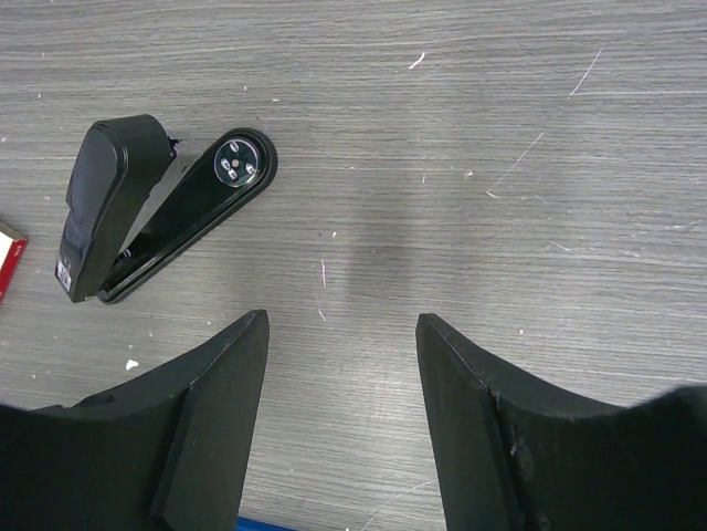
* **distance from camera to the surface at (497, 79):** 10 in
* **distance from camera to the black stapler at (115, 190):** 7 in
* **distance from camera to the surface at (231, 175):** 11 in
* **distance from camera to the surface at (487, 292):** 10 in
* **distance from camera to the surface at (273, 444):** 11 in
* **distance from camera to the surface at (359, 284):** 11 in
